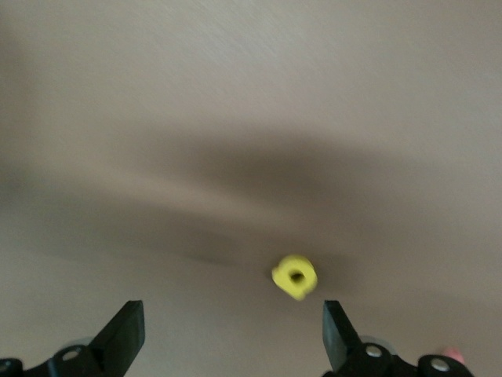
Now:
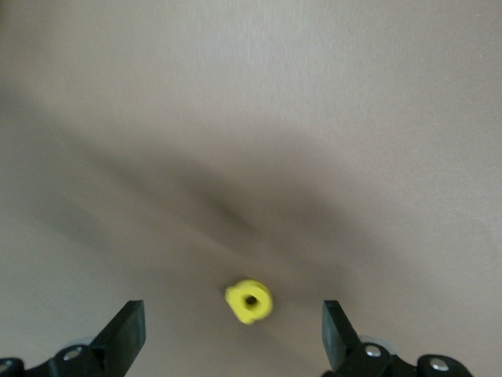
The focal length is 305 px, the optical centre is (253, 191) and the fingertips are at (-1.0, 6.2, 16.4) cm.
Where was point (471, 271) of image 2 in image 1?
out of view
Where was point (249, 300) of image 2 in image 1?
[295, 276]
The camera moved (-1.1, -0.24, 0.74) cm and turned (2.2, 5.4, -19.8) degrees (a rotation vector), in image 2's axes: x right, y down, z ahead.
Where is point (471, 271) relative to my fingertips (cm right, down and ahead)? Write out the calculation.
Same point in image 1: out of view, so can't triangulate
Estimated depth: about 19.0 cm
Right of the camera = (x - centre x) * depth / focal length = (471 - 253) * 19.0 / 305 = 13.6 cm
Down from the camera = (y - centre y) * depth / focal length = (271 - 191) * 19.0 / 305 = 5.0 cm
Offset = (right, down, depth) - fingertips = (13.6, 5.0, 19.0) - (-1.0, 6.2, 16.4) = (14.6, -1.2, 2.6) cm
Would closing now pinch that exact spot? no
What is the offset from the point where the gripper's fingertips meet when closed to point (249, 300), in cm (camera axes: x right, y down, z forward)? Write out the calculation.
Same point in image 1: (295, 276)
Lens distortion: small
With the camera's turn undone = (295, 276) rotated by (-2.2, -5.4, 19.8) degrees = (233, 293)
Parallax in x = 233 - 249 = -16 px
Pixels from centre = 233 - 253 = -20 px
Depth = (focal length * move right - pixels from centre * move ahead) / parallax = (305 * (-1.1) - (-20) * 0.74) / (-16) = (-335.5 - (-14.8)) / (-16) = -320.7 / (-16) = 20.0 cm
Right of the camera = (x - centre x) * depth / focal length = (249 - 253) * 20.0 / 305 = -0.3 cm
Down from the camera = (y - centre y) * depth / focal length = (300 - 191) * 20.0 / 305 = 7.1 cm
Offset = (right, down, depth) - fingertips = (-0.3, 7.1, 20.0) - (-1.0, 6.2, 16.4) = (0.7, 0.9, 3.6) cm
Would closing now pinch that exact spot? no
